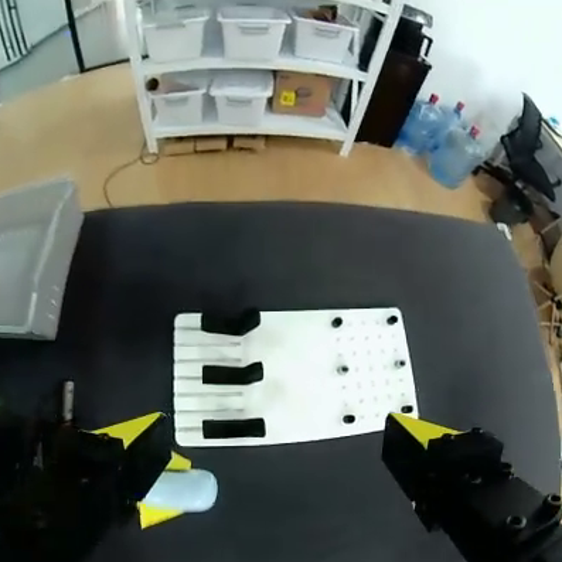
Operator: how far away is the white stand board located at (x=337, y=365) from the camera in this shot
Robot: I'd say 35.6 cm.
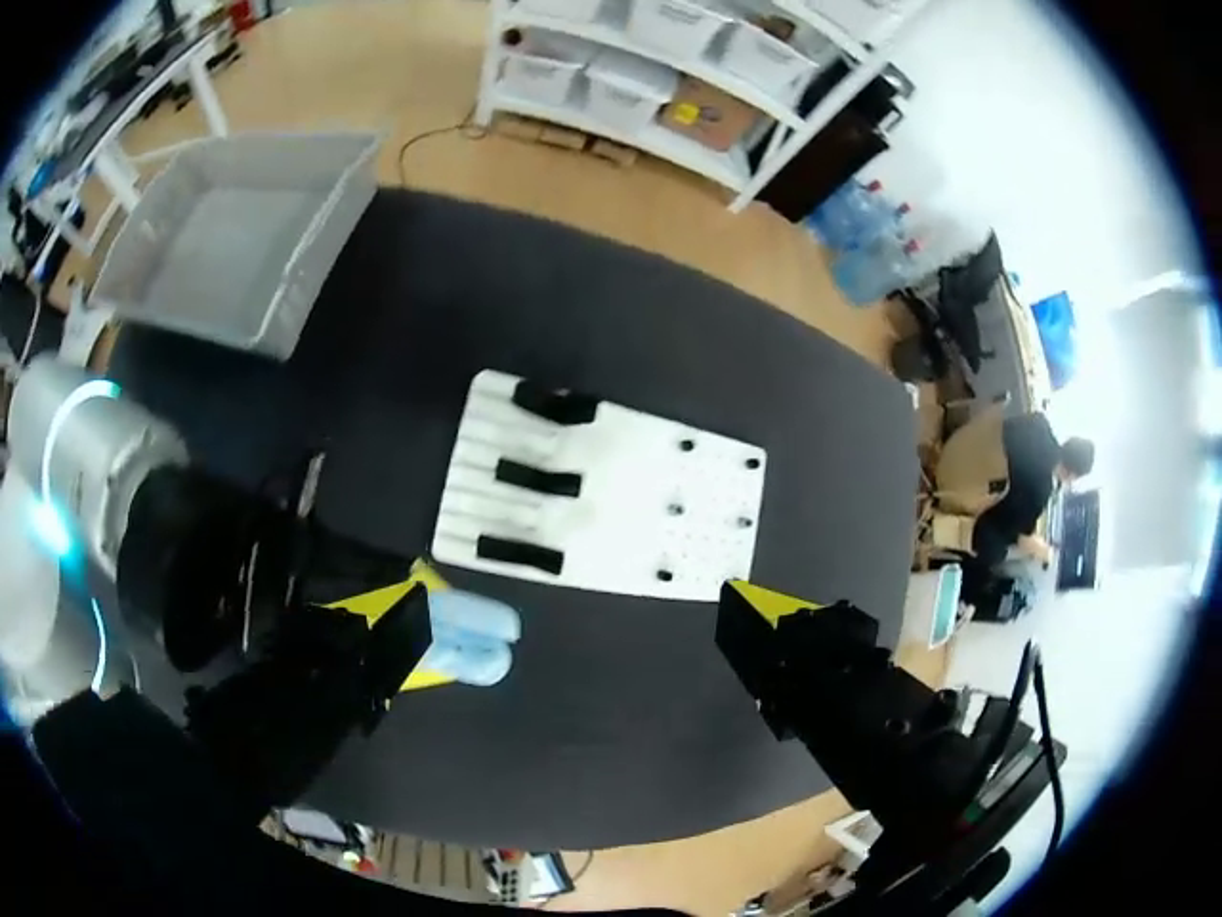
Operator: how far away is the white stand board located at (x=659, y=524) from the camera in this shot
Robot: I'd say 35.3 cm.
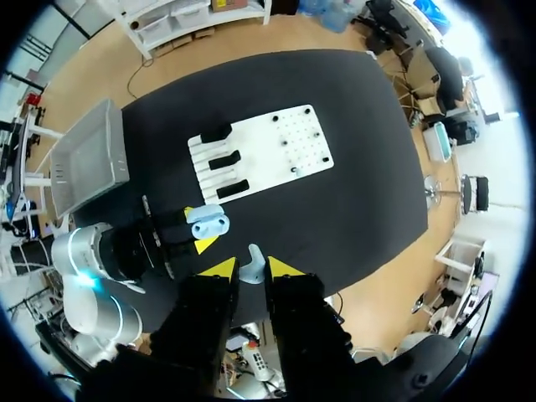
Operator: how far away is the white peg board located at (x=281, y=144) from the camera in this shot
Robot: I'd say 36.8 cm.
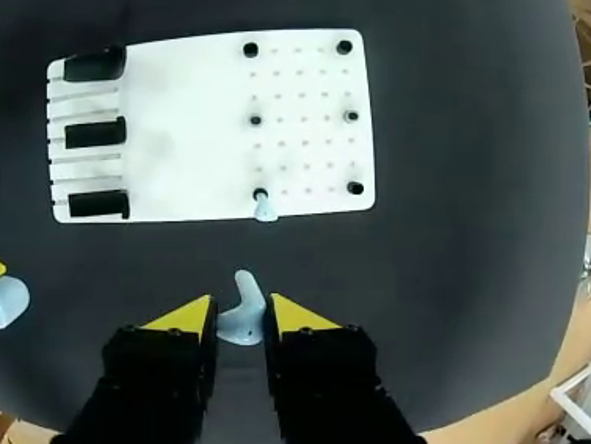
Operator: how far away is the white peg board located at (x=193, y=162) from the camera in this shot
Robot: I'd say 27.5 cm.
